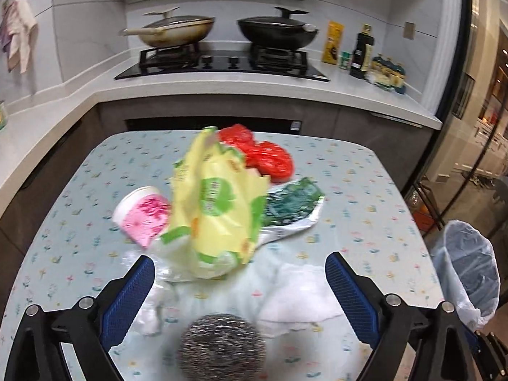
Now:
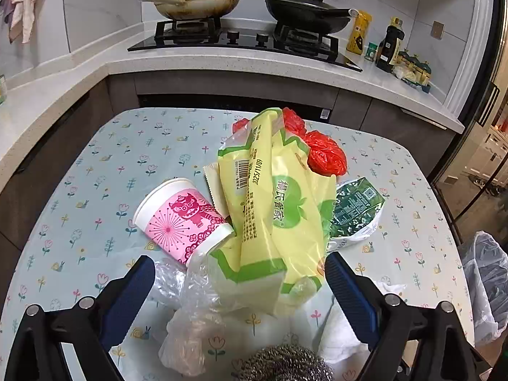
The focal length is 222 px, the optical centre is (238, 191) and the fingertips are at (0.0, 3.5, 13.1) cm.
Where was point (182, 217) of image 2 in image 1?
[147, 214]
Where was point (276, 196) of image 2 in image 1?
[208, 193]
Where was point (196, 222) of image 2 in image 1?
[157, 217]
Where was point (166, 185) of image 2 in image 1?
[136, 191]
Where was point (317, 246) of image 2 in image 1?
[243, 230]
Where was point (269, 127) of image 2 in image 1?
[201, 141]
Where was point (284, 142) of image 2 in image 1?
[221, 152]
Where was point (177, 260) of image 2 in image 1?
[143, 246]
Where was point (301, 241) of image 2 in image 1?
[228, 226]
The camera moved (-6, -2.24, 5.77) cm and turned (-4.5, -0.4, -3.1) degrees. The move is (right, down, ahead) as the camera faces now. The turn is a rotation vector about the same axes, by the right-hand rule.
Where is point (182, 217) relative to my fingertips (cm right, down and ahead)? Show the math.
In image 1: (147, 214)
Lens distortion: too large to triangulate
Estimated depth ≈ 20.2 cm
Right of the camera ≈ -5.2 cm
Down from the camera ≈ 2.5 cm
Offset = (right, down, depth) − fingertips = (-5.2, 2.5, 20.2) − (0.0, 3.5, 13.1) = (-5.2, -1.0, 7.1) cm
Between the fingers? no
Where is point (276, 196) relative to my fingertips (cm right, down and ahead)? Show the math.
In image 1: (208, 193)
Lens distortion: small
Without the rotation = (208, 193) rotated by (4.5, 0.4, 3.1) degrees = (210, 174)
Disparity in x = 210 − 276 = -66 px
Pixels from centre = 210 − 238 = -28 px
Depth = (focal length × move right − pixels from centre × move ahead) / disparity = (222 × (-6) − (-28) × 5.77) / (-66) = (-1332 − (-161.56)) / (-66) = -1170.44 / (-66) = 17.7 cm
Right of the camera = (x − centre x) × depth / focal length = (276 − 238) × 17.7 / 222 = 3.0 cm
Down from the camera = (y − centre y) × depth / focal length = (196 − 191) × 17.7 / 222 = 0.4 cm
Offset = (right, down, depth) − fingertips = (3.0, 0.4, 17.7) − (0.0, 3.5, 13.1) = (3.0, -3.1, 4.6) cm
Between the fingers? no
